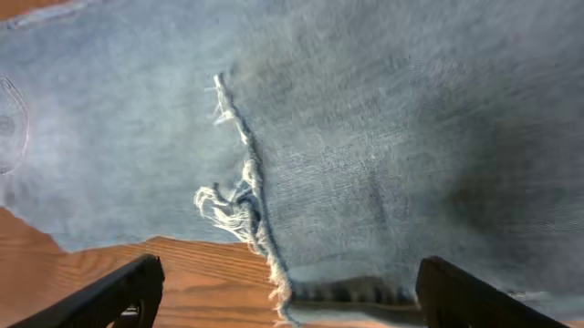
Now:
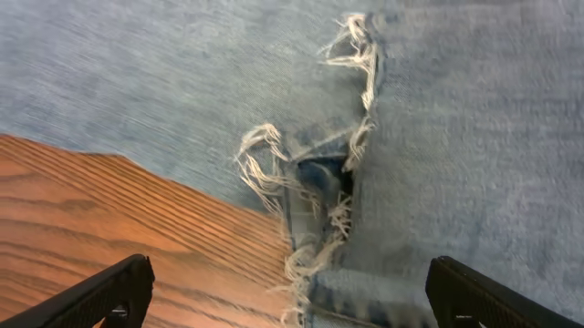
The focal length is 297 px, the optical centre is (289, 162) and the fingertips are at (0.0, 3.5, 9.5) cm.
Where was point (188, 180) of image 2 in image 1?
[197, 237]
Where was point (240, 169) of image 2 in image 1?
[211, 220]
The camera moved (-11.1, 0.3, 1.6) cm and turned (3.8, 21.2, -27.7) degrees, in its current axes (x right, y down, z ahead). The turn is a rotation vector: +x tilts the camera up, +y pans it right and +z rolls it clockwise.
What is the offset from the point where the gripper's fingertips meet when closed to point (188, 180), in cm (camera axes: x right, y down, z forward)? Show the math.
In image 1: (197, 237)
Lens distortion: small
Corrected for the turn = (197, 237) rotated by (-3.8, -21.2, 27.7) degrees = (15, 183)
Shift in x = 15 − 188 = -173 px
Pixels from centre = 15 − 289 = -274 px
Depth = (focal length × move right − pixels from centre × move ahead) / shift = (297 × (-11.1) − (-274) × 1.6) / (-173) = (-3296.7 − (-438.4)) / (-173) = -2858.3 / (-173) = 16.5 cm
Right of the camera = (x − centre x) × depth / focal length = (188 − 289) × 16.5 / 297 = -5.6 cm
Down from the camera = (y − centre y) × depth / focal length = (180 − 162) × 16.5 / 297 = 1.0 cm
From the fingertips = (right, down, depth) − fingertips = (-5.6, 1.0, 16.5) − (0.0, 3.5, 9.5) = (-5.6, -2.5, 7.0) cm
Between the fingers? no
